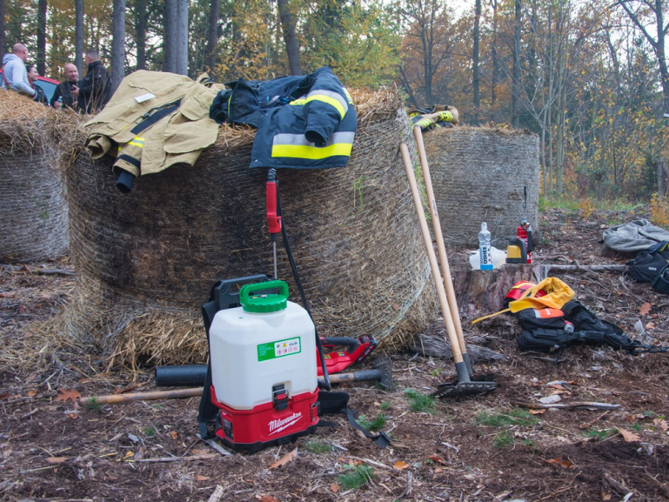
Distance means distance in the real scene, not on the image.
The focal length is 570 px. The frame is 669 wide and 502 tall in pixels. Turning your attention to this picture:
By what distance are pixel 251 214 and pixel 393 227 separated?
1.12 metres

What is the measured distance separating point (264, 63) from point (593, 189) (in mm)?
14217

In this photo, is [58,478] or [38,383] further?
[38,383]

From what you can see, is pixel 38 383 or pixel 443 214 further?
pixel 443 214

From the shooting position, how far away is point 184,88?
14.3 ft

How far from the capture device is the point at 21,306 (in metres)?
5.45

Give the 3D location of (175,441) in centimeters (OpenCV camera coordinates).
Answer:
(-81, 97, 290)

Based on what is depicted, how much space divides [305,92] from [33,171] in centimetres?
470

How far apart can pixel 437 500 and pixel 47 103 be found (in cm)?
874

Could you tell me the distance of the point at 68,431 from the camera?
3.05 m

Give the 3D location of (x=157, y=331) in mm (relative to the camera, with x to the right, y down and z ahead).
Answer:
(-1238, 564, 3954)

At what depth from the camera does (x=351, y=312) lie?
4.07m

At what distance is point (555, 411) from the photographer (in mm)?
3232

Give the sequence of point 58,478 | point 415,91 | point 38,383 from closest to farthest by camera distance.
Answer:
point 58,478 → point 38,383 → point 415,91

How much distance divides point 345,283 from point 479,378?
3.67 ft

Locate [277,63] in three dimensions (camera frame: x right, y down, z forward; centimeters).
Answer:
(-260, -858, 2600)

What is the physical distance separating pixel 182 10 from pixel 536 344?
26.3ft

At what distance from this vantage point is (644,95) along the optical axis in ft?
56.5

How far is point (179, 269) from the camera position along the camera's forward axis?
3938 mm

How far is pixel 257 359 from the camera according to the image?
8.55 ft

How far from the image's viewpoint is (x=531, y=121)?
2799 cm

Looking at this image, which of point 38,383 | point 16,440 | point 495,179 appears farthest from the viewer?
point 495,179
